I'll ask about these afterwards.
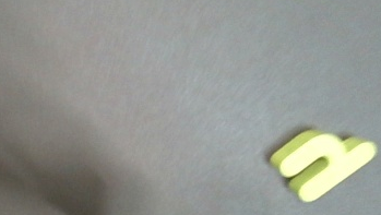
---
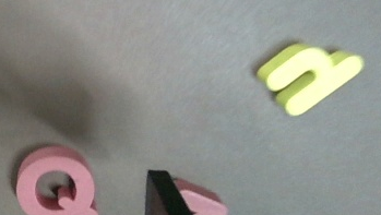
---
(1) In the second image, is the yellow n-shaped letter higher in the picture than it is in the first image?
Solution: yes
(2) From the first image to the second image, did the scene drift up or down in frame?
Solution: up
